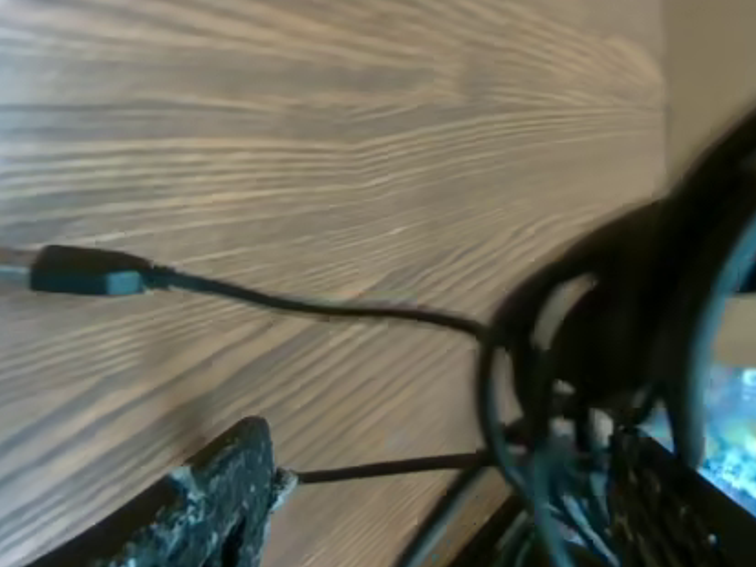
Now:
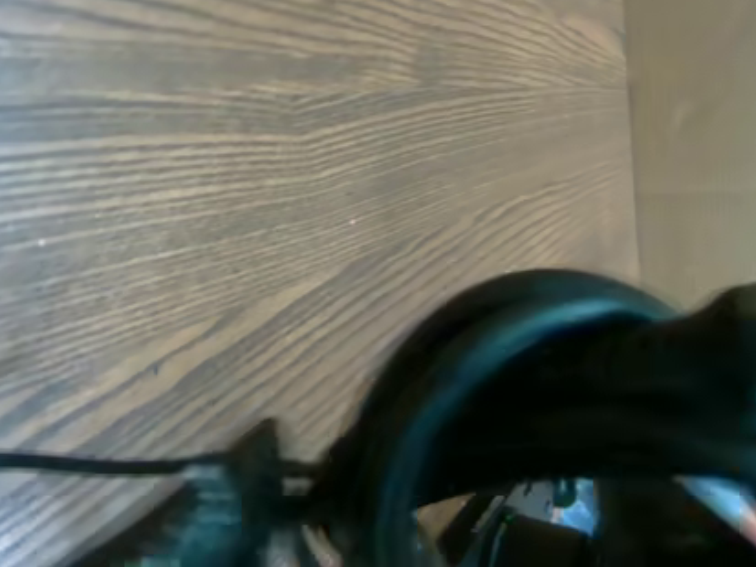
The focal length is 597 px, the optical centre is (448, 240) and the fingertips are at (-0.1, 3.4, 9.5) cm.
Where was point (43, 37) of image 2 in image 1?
[124, 41]
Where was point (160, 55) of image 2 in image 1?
[229, 62]
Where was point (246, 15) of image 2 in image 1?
[307, 26]
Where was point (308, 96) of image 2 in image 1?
[361, 106]
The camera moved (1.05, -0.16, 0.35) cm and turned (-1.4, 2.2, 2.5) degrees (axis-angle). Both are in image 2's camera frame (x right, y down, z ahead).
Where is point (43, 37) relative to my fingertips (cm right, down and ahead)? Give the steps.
Same point in image 1: (124, 41)
Lens distortion: small
Without the rotation = (124, 41) rotated by (1.4, -2.2, -2.5) degrees = (82, 35)
Disparity in x = 82 - 43 = 39 px
Pixels from centre = 82 - 448 = -366 px
Depth = (focal length * move right - pixels from centre * move ahead) / disparity = (597 * 1.05 - (-366) * 0.35) / 39 = (626.85 - (-128.1)) / 39 = 754.95 / 39 = 19.4 cm
Right of the camera: about -13.4 cm
Down from the camera: about -6.7 cm
Offset = (right, down, depth) - fingertips = (-13.4, -6.7, 19.4) - (-0.1, 3.4, 9.5) = (-13.3, -10.1, 9.9) cm
If I closed now, would that point be between the fingertips? no
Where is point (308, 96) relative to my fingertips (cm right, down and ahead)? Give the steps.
Same point in image 1: (361, 106)
Lens distortion: small
Without the rotation = (361, 106) rotated by (1.4, -2.2, -2.5) degrees = (331, 94)
Disparity in x = 331 - 308 = 23 px
Pixels from centre = 331 - 448 = -117 px
Depth = (focal length * move right - pixels from centre * move ahead) / disparity = (597 * 1.05 - (-117) * 0.35) / 23 = (626.85 - (-40.95)) / 23 = 667.8 / 23 = 29.0 cm
Right of the camera = (x - centre x) * depth / focal length = (308 - 448) * 29.0 / 597 = -6.8 cm
Down from the camera = (y - centre y) * depth / focal length = (96 - 240) * 29.0 / 597 = -7.0 cm
Offset = (right, down, depth) - fingertips = (-6.8, -7.0, 29.0) - (-0.1, 3.4, 9.5) = (-6.7, -10.4, 19.5) cm
If I closed now, would that point be between the fingertips? no
